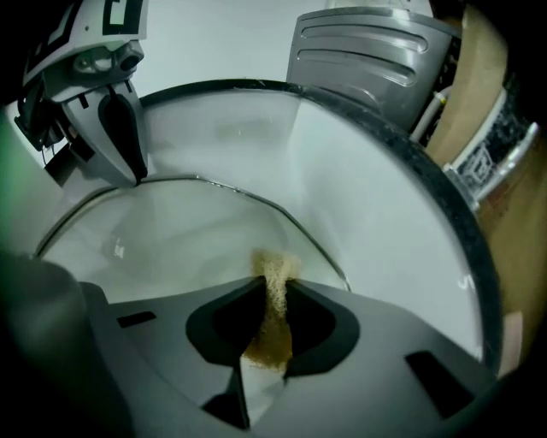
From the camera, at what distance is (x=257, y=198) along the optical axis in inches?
7.01

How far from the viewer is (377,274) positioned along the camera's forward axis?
9.4 cm

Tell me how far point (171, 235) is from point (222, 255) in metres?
0.07

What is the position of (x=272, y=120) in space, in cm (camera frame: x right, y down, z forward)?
(-0.4, -14.1, 16.4)

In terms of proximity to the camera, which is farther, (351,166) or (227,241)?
(227,241)

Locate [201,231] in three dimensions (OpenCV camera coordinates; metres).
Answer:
(-0.089, 0.018, 0.143)

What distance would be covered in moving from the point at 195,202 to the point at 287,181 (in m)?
0.13

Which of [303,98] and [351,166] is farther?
[303,98]

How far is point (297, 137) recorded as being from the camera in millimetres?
175

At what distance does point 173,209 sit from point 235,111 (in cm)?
15.1

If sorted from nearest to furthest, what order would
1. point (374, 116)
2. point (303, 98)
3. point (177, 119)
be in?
point (374, 116) → point (177, 119) → point (303, 98)

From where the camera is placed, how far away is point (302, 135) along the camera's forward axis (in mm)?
167

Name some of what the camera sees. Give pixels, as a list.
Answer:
- tan sponge (272, 329)

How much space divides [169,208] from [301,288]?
16.8cm

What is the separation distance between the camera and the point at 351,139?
0.337ft

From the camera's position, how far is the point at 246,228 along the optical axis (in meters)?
0.16

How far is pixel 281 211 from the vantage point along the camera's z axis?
182 mm

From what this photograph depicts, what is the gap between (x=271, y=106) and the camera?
0.499ft
